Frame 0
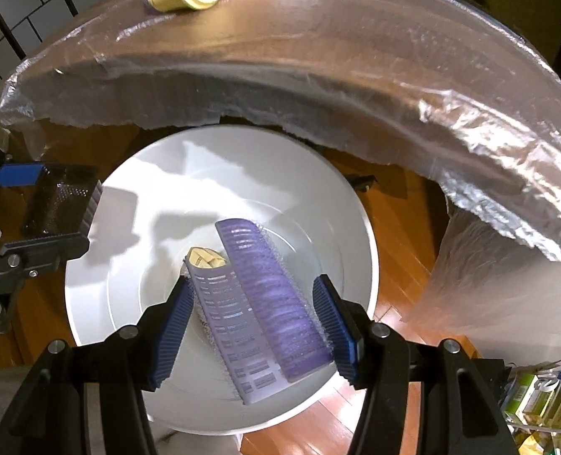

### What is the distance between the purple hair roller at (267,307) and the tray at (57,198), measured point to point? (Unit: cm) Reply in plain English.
In the real scene, the purple hair roller at (267,307) and the tray at (57,198) are separated by 11.5 cm, point to point.

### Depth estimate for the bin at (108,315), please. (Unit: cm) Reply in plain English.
The estimated depth of the bin at (108,315) from the camera is 19.0 cm.

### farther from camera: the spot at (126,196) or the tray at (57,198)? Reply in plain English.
Of the two, the spot at (126,196) and the tray at (57,198), the farther is the spot at (126,196).

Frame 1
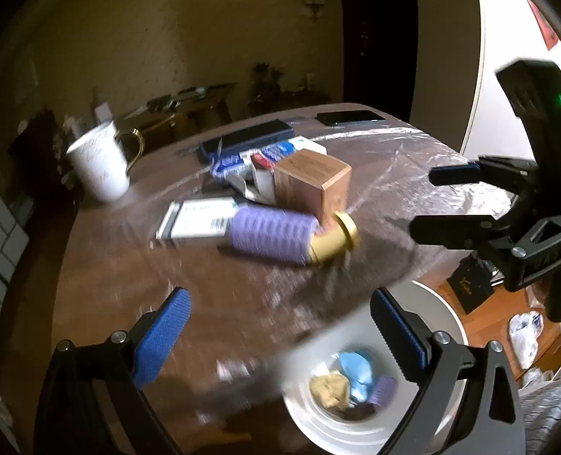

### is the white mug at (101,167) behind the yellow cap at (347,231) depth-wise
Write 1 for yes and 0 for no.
1

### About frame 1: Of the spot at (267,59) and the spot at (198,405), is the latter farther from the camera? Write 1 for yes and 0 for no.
0

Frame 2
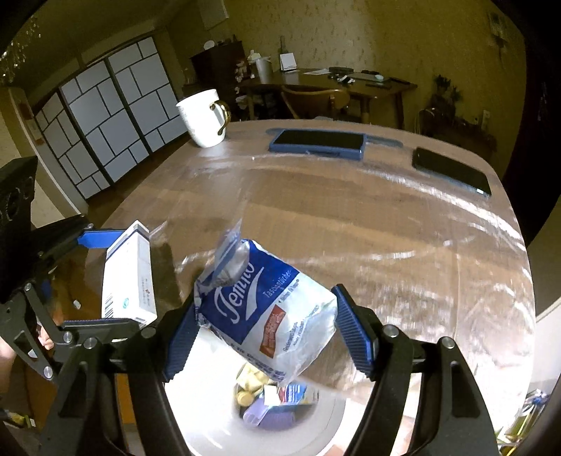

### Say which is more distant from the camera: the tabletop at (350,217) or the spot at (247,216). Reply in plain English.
Comparing the tabletop at (350,217) with the spot at (247,216), the object at greater depth is the spot at (247,216).

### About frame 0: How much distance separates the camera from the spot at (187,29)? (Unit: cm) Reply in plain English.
The spot at (187,29) is at a depth of 9.9 cm.

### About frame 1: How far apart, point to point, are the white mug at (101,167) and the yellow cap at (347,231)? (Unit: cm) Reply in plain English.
Measured in 3D, the distance from the white mug at (101,167) to the yellow cap at (347,231) is 32.4 cm.

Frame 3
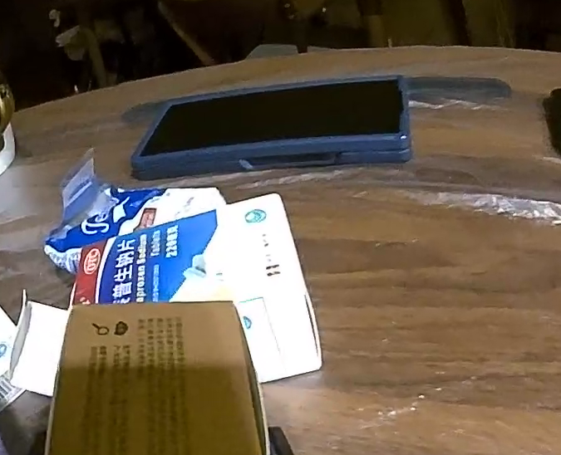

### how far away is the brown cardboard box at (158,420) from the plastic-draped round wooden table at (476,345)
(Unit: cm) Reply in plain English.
A string stretched from the plastic-draped round wooden table at (476,345) to the brown cardboard box at (158,420) would measure 12.3 cm.

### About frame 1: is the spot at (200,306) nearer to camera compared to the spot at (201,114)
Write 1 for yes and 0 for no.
1

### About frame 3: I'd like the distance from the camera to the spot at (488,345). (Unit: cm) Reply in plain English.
Looking through the camera, the spot at (488,345) is about 17.4 cm away.

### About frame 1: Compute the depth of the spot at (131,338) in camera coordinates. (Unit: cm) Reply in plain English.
The distance from the camera to the spot at (131,338) is 6.4 cm.

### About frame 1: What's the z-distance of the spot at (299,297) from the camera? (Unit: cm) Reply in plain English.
The image puts the spot at (299,297) at a depth of 16.5 cm.

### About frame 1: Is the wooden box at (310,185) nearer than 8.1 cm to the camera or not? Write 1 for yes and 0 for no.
0

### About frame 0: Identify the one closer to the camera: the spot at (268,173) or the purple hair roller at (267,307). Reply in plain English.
Comparing the spot at (268,173) and the purple hair roller at (267,307), the smaller distance from the camera belongs to the purple hair roller at (267,307).

